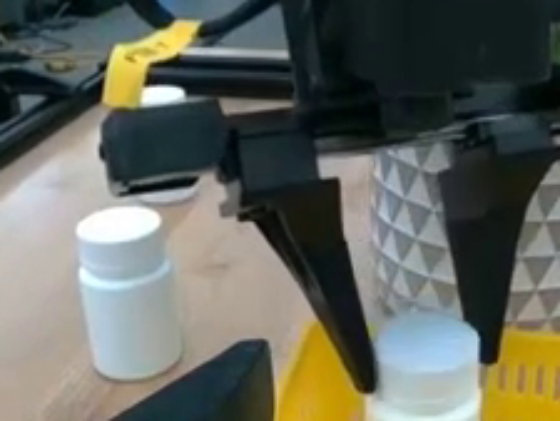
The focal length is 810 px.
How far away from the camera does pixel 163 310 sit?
0.373 m

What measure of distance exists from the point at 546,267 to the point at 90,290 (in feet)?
0.656

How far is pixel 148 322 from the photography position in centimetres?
37.0

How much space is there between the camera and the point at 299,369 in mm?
288

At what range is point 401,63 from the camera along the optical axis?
0.203 metres

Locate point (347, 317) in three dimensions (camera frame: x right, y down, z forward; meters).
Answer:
(0.022, 0.033, 0.252)

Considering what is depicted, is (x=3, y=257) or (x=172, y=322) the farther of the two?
(x=3, y=257)

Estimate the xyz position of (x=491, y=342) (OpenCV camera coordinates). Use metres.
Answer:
(0.073, 0.046, 0.270)

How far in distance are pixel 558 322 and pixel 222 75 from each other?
0.490m

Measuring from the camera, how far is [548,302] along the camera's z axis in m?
0.362

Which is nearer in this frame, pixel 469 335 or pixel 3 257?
pixel 469 335

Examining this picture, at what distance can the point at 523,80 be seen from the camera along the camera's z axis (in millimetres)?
210

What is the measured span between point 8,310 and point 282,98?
401mm

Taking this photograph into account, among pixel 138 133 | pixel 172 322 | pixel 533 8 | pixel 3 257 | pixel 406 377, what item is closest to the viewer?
pixel 533 8

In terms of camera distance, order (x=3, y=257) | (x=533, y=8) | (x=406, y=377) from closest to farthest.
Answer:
(x=533, y=8) < (x=406, y=377) < (x=3, y=257)

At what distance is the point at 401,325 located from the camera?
26.9 cm

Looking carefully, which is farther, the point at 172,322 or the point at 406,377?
the point at 172,322

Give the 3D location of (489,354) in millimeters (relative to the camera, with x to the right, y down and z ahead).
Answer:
(73, 50, 272)

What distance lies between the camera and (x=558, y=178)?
0.335 metres

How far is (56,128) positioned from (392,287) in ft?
1.296

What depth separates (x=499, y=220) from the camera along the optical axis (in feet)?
0.847

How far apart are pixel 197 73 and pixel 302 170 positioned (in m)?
0.581

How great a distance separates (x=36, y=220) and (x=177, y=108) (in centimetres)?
32.7
